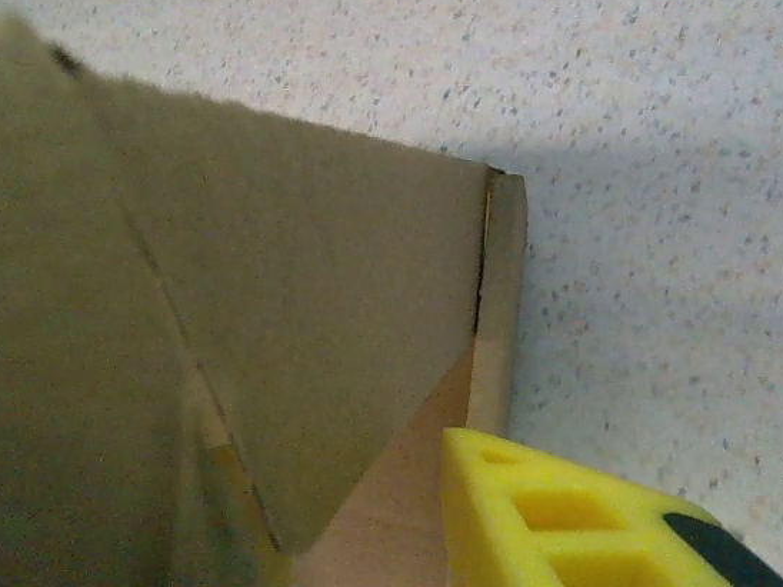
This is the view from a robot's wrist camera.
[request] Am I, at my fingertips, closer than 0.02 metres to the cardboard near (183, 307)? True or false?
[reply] false
